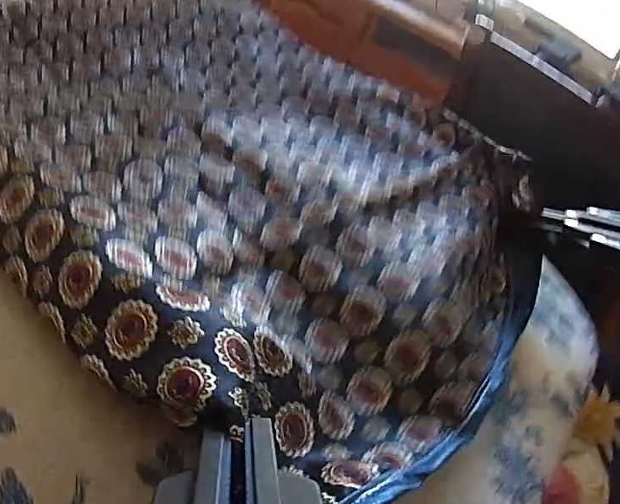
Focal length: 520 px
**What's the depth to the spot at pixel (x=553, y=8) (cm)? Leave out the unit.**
134.1

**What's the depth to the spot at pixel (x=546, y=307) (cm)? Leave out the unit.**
27.8

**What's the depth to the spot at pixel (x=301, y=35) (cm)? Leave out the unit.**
133.0

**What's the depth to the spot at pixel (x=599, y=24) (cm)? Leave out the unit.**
128.7

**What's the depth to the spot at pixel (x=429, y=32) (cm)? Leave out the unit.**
116.2

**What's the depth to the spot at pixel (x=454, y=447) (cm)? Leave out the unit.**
15.6

